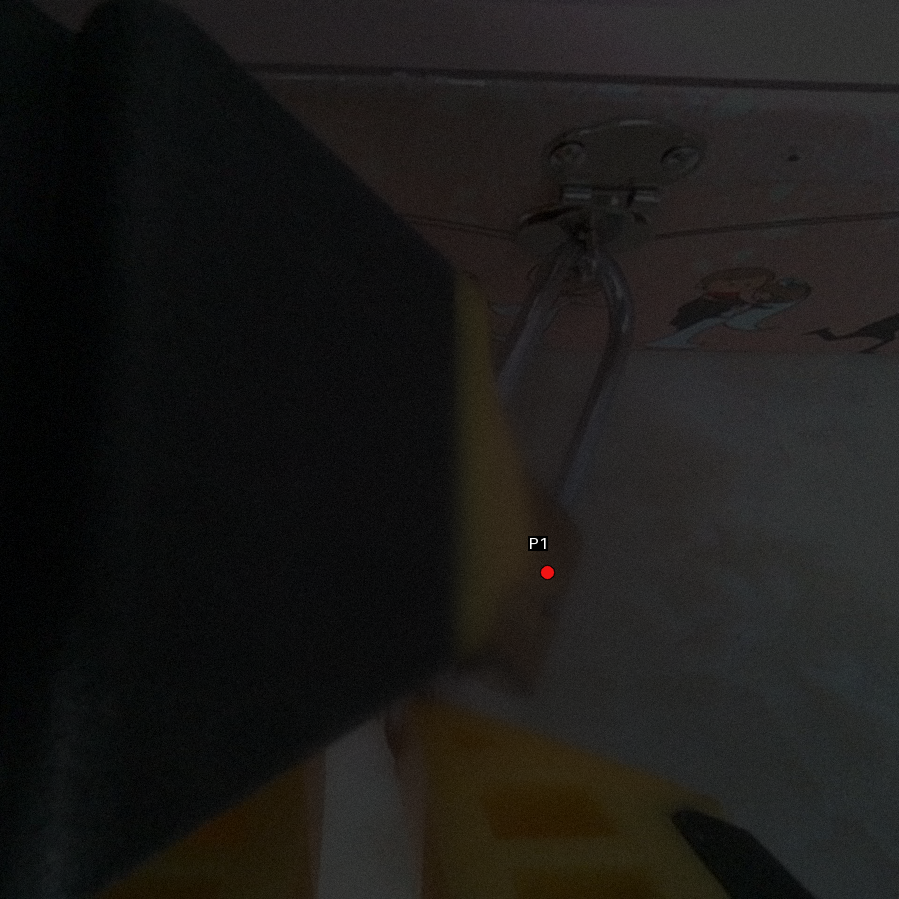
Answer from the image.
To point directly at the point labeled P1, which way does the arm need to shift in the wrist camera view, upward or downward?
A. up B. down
A
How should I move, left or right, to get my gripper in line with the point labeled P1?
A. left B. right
B
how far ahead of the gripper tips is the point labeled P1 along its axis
0.8 inches
